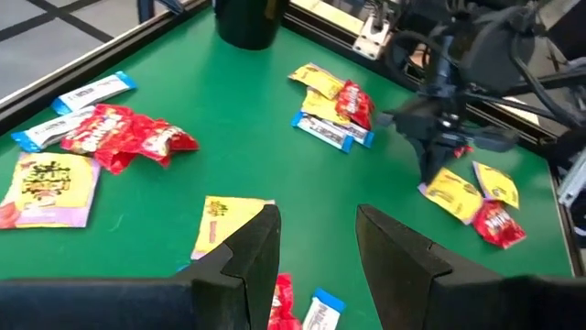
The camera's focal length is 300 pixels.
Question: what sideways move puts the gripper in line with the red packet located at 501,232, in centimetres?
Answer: Right by 28.4 cm.

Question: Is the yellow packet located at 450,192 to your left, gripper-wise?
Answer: No.

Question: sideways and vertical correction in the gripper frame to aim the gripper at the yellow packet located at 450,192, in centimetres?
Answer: Right by 22.2 cm, then down by 12.9 cm.

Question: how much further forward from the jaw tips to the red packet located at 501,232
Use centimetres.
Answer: Approximately 26.8 cm.

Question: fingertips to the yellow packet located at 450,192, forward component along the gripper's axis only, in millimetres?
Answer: Approximately 306 mm.

